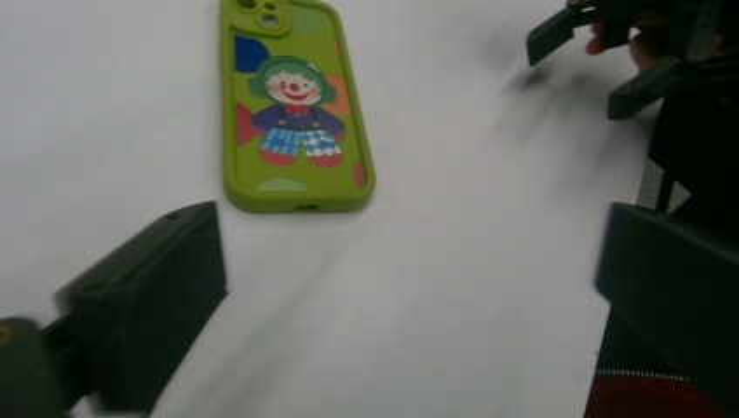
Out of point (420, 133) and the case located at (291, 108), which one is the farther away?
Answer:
Point (420, 133) is more distant.
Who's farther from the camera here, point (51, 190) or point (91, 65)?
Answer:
I think point (91, 65).
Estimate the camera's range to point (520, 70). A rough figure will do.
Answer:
I'd say 316 millimetres.
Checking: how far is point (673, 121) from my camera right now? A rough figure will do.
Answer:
About 352 millimetres from the camera.
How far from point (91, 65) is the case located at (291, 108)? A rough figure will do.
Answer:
Estimated: 102 millimetres.
